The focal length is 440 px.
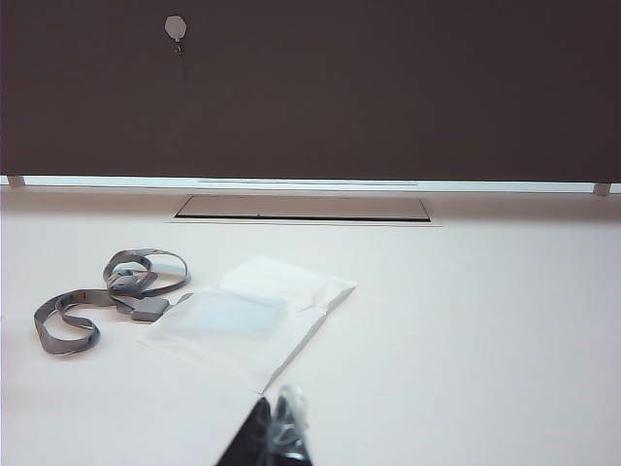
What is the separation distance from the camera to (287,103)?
68.9 cm

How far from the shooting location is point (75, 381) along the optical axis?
342 mm

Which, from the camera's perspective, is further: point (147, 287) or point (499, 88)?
point (499, 88)

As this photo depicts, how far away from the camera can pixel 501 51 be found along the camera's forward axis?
0.649 m

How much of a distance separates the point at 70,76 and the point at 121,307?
446 mm

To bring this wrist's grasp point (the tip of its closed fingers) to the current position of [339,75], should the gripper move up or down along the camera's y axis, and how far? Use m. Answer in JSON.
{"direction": "up", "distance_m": 0.274}

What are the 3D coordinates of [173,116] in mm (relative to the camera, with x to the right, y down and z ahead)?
(-227, -182, 703)

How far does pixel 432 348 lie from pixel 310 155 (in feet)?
1.395

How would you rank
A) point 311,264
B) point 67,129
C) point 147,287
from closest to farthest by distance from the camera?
point 147,287, point 311,264, point 67,129

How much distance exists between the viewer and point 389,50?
2.139ft

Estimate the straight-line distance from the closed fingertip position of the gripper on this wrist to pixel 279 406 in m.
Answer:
0.243

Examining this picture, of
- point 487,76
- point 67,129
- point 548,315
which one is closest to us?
point 548,315

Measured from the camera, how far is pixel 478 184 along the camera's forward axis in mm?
758

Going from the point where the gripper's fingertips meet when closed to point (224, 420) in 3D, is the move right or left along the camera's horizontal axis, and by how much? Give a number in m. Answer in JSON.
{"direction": "left", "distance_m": 0.055}

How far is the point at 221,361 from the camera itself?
0.363 m

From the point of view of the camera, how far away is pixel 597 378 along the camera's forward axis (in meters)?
0.350

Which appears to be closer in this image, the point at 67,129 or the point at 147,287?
the point at 147,287

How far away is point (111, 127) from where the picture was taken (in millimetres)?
712

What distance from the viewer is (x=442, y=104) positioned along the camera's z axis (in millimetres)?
684

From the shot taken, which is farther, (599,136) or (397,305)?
(599,136)

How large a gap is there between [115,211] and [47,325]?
0.294 m

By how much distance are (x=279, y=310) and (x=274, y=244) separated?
0.150m

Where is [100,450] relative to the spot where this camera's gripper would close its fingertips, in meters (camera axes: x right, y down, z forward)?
(-0.130, 0.104, 0.189)

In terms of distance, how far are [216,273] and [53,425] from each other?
222mm

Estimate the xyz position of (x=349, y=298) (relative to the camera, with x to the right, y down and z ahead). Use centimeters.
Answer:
(3.4, 6.9, 45.1)

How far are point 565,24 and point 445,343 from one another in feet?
1.707

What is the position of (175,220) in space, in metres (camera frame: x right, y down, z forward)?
(-0.202, -0.015, 0.632)
